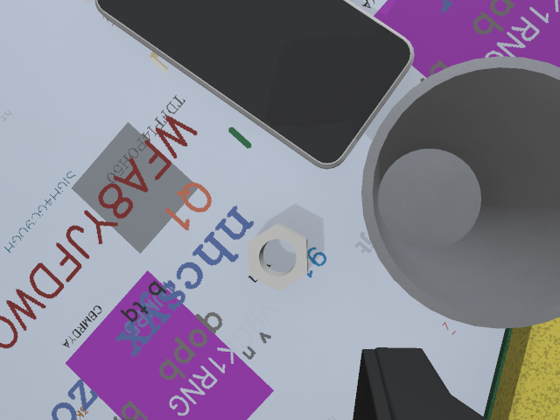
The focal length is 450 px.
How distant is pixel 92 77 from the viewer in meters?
0.222

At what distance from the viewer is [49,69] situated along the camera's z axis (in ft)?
0.734

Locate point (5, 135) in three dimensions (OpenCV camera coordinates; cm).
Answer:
(-13.6, -3.7, 22.6)

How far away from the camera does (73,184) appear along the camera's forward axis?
0.223 metres

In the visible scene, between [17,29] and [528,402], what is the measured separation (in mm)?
285

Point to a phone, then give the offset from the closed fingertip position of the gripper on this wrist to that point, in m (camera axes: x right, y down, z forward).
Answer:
(279, 62), offset (0.025, -0.101, 0.116)

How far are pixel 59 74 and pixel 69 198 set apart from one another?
61 millimetres

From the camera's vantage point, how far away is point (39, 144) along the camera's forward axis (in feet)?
0.736

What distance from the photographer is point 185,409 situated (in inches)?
8.57

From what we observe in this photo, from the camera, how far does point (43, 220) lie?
8.83 inches

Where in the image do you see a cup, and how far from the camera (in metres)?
[472,192], 0.200 metres

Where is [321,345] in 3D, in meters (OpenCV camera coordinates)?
(0.019, 0.063, 0.211)

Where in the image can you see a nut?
(267, 272)

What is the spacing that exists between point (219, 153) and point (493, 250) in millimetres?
125

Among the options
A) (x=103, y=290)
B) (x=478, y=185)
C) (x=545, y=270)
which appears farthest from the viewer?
(x=103, y=290)

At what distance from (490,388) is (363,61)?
6.15 inches

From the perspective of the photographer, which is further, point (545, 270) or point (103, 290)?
point (103, 290)

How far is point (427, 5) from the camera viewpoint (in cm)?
20.6

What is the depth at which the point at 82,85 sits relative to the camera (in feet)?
0.728

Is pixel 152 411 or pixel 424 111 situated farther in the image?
pixel 152 411
